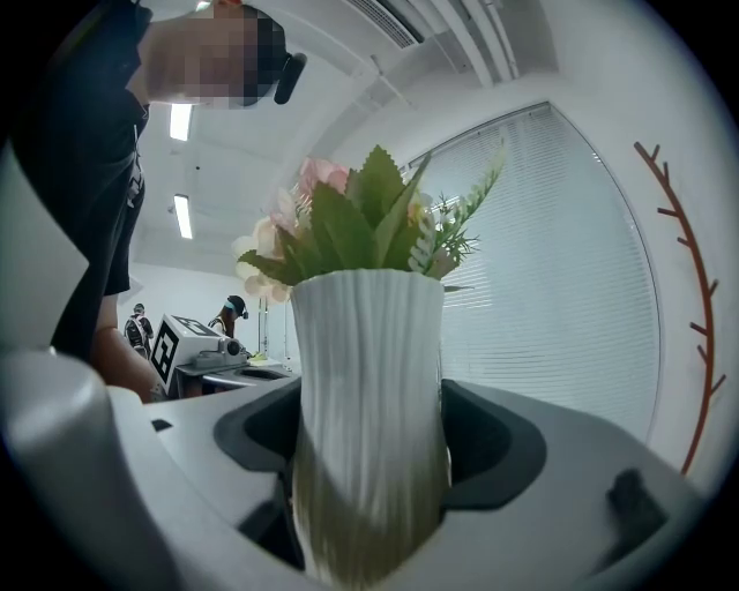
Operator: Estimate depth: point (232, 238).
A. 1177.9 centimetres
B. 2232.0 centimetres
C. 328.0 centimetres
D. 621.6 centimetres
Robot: C
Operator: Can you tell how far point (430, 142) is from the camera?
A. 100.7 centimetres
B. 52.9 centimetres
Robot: A
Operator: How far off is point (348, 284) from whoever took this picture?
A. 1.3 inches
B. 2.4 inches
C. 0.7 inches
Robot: B
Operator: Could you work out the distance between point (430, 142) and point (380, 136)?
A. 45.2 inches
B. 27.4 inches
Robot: B
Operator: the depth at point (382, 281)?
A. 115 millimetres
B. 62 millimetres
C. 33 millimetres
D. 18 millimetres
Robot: B
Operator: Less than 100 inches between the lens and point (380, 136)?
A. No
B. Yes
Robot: B
